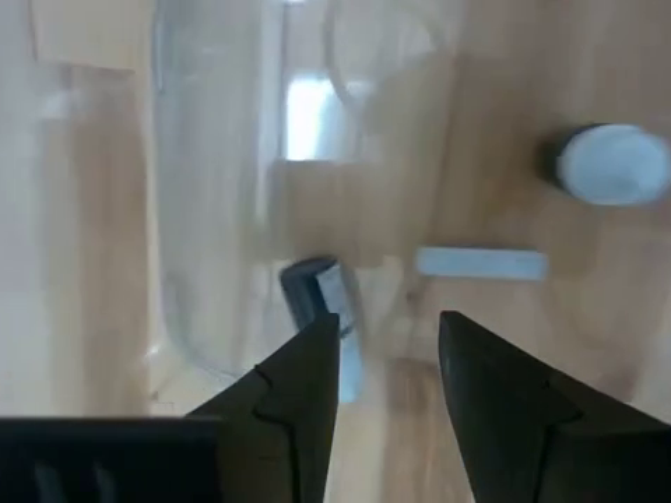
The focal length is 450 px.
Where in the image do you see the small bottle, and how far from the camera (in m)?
[322, 292], 0.145 m

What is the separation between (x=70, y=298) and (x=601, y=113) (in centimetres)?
19.6

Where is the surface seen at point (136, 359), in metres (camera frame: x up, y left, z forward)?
(-0.043, 0.078, 0.180)

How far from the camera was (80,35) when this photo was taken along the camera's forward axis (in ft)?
0.486

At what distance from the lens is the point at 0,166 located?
167mm

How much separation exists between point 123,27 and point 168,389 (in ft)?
0.429

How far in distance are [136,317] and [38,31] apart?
102 millimetres

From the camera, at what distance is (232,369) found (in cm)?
17.3

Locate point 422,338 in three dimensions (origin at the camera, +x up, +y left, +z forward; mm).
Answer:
(-30, -31, 156)

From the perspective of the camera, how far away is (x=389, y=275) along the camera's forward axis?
0.152m

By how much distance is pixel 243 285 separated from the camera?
16.3 cm

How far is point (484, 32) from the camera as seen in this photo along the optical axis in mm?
128

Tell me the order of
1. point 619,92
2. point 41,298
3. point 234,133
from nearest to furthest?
point 619,92, point 234,133, point 41,298

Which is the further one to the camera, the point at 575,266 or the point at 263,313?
the point at 263,313

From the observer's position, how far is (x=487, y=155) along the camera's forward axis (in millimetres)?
137

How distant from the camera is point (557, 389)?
6.6 centimetres

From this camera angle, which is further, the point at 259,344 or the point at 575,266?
the point at 259,344

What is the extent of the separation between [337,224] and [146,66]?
0.262ft
